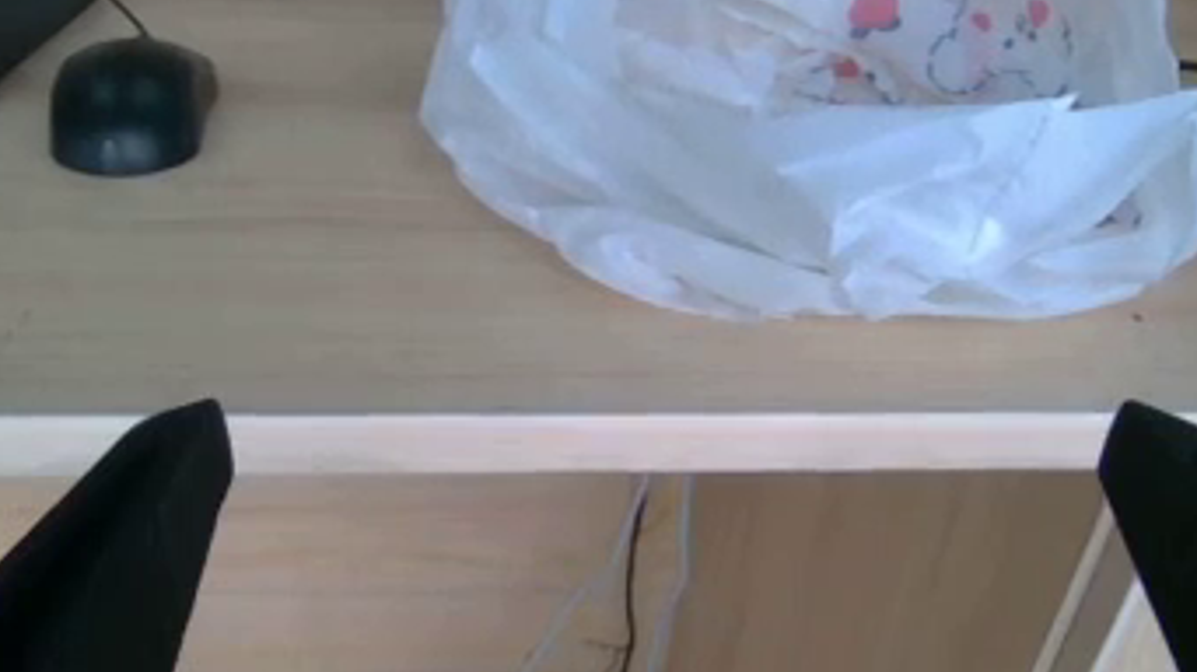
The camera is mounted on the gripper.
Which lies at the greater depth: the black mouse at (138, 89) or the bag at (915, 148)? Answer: The black mouse
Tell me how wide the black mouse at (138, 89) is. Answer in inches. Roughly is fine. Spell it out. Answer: Two inches
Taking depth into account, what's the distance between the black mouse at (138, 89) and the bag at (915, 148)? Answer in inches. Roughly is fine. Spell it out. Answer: Eleven inches
